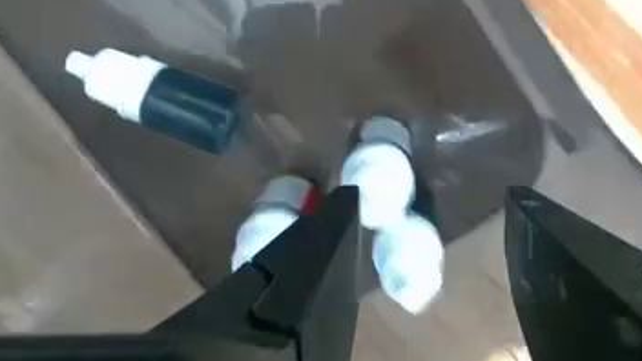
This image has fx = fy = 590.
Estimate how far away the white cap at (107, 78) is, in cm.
16.1
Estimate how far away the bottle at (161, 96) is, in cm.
16.5
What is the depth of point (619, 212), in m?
0.18
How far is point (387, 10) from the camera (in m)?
0.17
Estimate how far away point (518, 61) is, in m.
0.17
